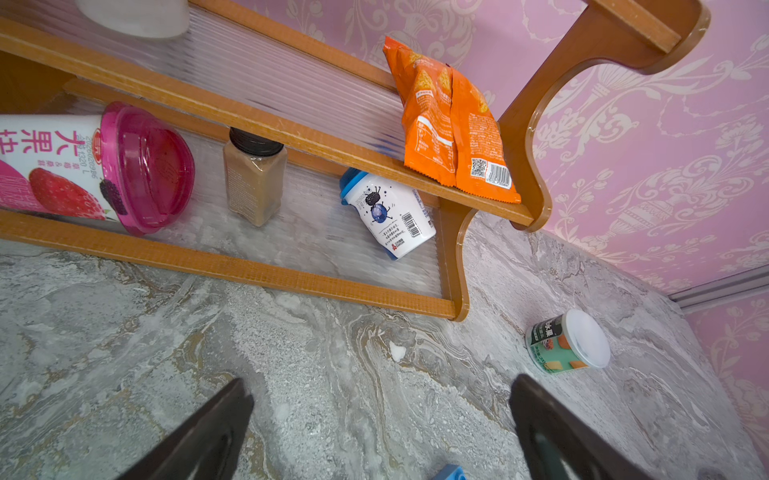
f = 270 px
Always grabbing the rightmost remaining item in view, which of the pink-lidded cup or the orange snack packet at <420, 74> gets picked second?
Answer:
The pink-lidded cup.
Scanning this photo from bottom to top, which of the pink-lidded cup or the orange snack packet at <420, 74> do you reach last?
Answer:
The orange snack packet.
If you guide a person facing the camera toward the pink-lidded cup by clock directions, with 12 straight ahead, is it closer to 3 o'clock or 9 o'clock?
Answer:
3 o'clock.
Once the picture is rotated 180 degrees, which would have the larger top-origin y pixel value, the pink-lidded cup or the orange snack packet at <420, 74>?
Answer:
The orange snack packet.
